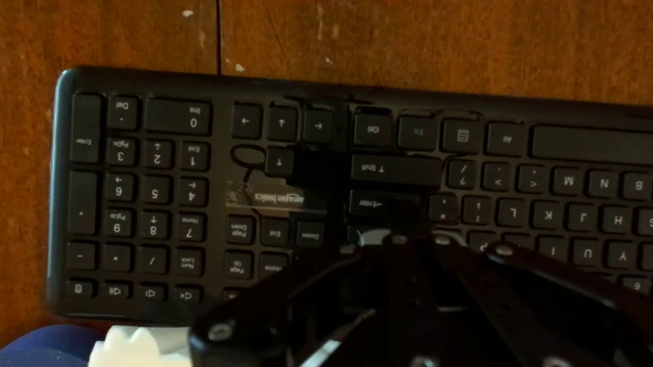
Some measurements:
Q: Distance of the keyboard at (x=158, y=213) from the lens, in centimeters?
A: 20.0 centimeters
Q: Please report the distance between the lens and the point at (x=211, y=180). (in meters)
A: 0.201 meters
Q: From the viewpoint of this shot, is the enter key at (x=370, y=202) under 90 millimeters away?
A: no
